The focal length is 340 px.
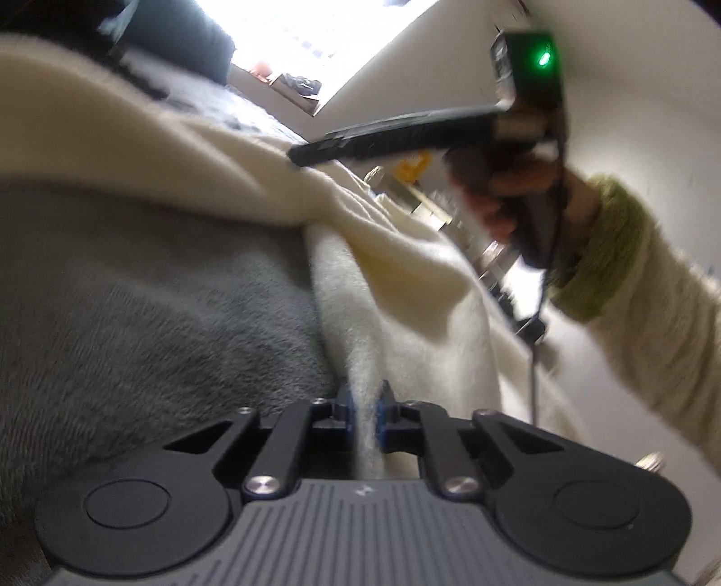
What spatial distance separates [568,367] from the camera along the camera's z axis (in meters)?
1.469

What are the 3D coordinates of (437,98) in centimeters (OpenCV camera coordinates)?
(52.9, -148.7, 201.8)

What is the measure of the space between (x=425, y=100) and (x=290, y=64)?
1156 millimetres

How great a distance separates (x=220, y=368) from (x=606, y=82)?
10.055ft

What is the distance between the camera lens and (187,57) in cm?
72.8

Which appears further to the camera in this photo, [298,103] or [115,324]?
[298,103]

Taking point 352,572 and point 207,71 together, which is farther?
point 207,71

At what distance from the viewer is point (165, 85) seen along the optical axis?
0.375 metres

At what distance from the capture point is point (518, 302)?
1755mm

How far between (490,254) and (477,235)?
0.966 ft

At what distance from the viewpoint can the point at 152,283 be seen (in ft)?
0.380

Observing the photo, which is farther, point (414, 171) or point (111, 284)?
point (414, 171)

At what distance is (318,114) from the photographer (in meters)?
1.880

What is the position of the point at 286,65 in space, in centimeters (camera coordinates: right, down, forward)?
(-61.3, -196.2, 214.8)

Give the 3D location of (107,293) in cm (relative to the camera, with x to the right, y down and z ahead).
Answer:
(-9.1, -0.5, 9.5)

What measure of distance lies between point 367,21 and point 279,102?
51.01 inches

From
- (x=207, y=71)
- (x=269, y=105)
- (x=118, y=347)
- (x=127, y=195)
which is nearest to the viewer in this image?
(x=118, y=347)

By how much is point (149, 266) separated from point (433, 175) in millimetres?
2515

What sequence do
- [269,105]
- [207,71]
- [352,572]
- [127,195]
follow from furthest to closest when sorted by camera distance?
[269,105], [207,71], [127,195], [352,572]

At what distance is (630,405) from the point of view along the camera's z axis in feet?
3.879

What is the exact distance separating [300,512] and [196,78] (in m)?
0.983

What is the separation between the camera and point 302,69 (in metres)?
2.213

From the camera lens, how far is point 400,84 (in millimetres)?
1892
